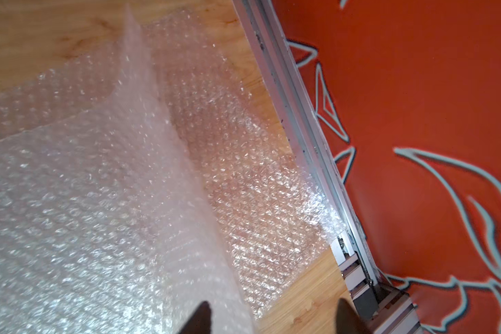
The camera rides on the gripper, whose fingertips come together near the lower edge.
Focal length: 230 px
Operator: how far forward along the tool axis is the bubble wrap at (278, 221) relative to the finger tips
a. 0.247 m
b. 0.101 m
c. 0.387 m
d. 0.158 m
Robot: d.
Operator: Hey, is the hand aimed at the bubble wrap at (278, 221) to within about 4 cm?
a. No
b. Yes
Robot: a.
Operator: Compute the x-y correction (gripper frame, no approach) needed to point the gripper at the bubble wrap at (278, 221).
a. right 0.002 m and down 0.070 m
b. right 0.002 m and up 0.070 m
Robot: a.
